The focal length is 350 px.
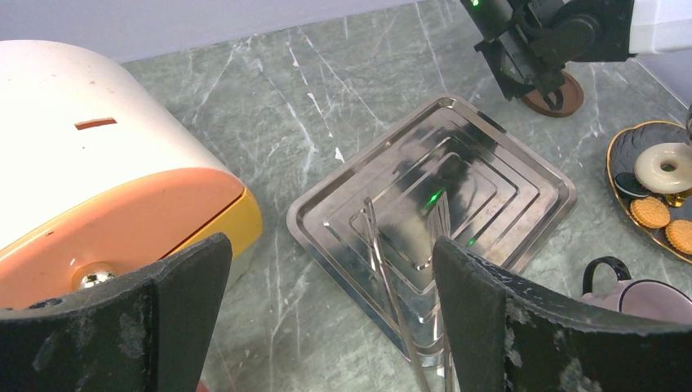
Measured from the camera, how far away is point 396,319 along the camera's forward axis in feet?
1.33

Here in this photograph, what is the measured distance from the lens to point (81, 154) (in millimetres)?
200

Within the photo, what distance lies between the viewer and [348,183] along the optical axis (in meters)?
0.49

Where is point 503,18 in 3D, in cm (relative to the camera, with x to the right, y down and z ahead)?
(16.6, -18.8, 36.5)

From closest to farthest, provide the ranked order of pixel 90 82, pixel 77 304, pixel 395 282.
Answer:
pixel 77 304 < pixel 90 82 < pixel 395 282

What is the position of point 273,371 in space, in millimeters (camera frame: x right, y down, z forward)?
(-76, 185, 376)

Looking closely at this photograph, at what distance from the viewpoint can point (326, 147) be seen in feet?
1.69

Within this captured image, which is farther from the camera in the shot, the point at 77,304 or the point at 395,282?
the point at 395,282

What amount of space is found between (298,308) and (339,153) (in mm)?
222

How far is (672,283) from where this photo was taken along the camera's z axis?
1.475 ft

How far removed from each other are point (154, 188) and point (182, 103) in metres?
0.38

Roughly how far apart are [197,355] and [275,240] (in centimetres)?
33.0

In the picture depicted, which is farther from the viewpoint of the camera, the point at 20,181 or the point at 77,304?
the point at 20,181

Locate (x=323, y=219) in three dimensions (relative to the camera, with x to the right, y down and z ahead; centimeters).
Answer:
(-2.8, 2.7, 46.0)

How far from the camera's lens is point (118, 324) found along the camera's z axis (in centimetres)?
7.5

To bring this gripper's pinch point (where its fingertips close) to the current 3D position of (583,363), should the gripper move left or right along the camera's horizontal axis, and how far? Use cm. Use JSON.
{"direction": "right", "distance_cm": 4.4}

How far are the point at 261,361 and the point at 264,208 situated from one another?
7.22 inches

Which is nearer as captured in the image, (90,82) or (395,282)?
(90,82)

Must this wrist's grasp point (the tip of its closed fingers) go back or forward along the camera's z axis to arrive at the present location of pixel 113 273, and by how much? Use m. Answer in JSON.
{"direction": "forward", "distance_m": 0.060}

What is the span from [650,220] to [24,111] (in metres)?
0.67

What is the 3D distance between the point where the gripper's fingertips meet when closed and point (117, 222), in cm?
13.3

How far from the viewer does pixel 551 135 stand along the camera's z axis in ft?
1.81

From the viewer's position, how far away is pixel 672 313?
0.36 meters

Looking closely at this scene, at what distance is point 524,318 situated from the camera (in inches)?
2.89

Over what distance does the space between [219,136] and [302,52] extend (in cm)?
21.3

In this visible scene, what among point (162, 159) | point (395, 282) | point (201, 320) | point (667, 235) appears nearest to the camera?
point (201, 320)

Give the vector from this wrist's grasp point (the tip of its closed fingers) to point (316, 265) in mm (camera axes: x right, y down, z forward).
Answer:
(-29, 65, 283)
